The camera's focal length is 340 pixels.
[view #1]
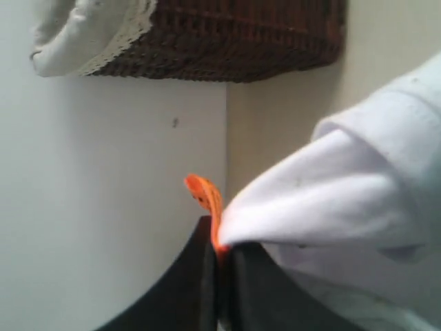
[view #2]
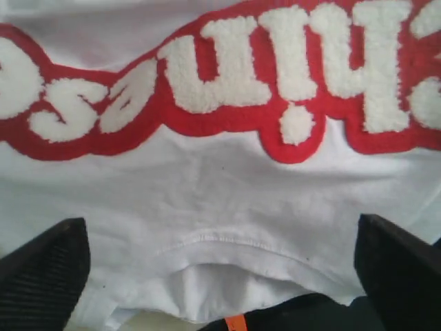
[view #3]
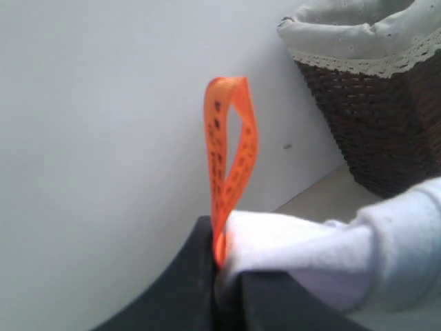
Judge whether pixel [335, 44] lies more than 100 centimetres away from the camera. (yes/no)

No

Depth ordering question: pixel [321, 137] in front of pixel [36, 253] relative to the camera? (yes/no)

No

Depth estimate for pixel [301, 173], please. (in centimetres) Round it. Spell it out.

Seventy-four centimetres

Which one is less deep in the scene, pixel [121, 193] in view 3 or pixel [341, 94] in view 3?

Pixel [341, 94] in view 3

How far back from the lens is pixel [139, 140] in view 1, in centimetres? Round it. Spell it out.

Sixty centimetres

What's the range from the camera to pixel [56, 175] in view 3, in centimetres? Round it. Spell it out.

Fifty-four centimetres

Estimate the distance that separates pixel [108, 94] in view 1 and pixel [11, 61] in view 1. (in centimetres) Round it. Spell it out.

Fourteen centimetres

